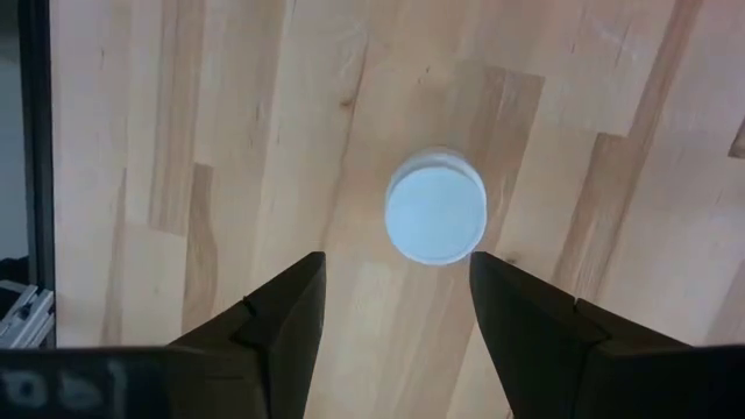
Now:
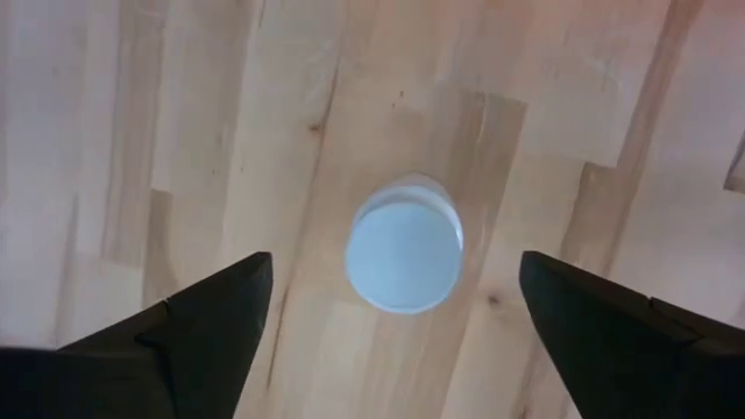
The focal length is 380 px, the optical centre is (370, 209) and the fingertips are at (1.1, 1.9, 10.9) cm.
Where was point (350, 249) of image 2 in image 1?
[391, 206]
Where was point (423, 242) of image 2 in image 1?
[453, 200]
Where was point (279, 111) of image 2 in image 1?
[313, 88]
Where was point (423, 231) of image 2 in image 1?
[452, 192]
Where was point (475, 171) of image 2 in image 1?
[495, 141]
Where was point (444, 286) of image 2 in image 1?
[468, 241]
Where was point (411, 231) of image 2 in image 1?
[442, 192]
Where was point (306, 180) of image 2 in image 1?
[338, 154]
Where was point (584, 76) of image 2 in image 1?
[600, 49]
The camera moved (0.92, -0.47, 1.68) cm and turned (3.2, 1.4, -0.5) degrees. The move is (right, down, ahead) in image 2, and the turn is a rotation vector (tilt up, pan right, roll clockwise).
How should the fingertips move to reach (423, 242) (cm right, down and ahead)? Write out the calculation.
In image 1: (453, 200)
Lens distortion: small
Without the rotation = (453, 200) rotated by (-3.2, -1.4, 0.5) degrees = (443, 222)
Disparity in x = 443 - 423 = 20 px
Pixels from centre = 443 - 370 = 73 px
Depth = (focal length * move right - pixels from centre * move ahead) / disparity = (380 * 0.92 - 73 * 1.68) / 20 = (349.6 - 122.64) / 20 = 226.96 / 20 = 11.3 cm
Right of the camera = (x - centre x) * depth / focal length = (423 - 370) * 11.3 / 380 = 1.6 cm
Down from the camera = (y - centre y) * depth / focal length = (242 - 209) * 11.3 / 380 = 1.0 cm
Offset = (right, down, depth) - fingertips = (1.6, 1.0, 11.3) - (1.1, 1.9, 10.9) = (0.5, -0.9, 0.4) cm
Would closing now pinch that exact spot? maybe
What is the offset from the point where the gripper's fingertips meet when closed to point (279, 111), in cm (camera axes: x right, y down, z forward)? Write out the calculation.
In image 1: (313, 88)
Lens distortion: small
Without the rotation = (313, 88) rotated by (-3.2, -1.4, 0.5) degrees = (305, 110)
Disparity in x = 305 - 279 = 26 px
Pixels from centre = 305 - 370 = -65 px
Depth = (focal length * move right - pixels from centre * move ahead) / disparity = (380 * 0.92 - (-65) * 1.68) / 26 = (349.6 - (-109.2)) / 26 = 458.8 / 26 = 17.6 cm
Right of the camera = (x - centre x) * depth / focal length = (279 - 370) * 17.6 / 380 = -4.2 cm
Down from the camera = (y - centre y) * depth / focal length = (111 - 209) * 17.6 / 380 = -4.5 cm
Offset = (right, down, depth) - fingertips = (-4.2, -4.5, 17.6) - (1.1, 1.9, 10.9) = (-5.3, -6.4, 6.7) cm
Would closing now pinch that exact spot? no
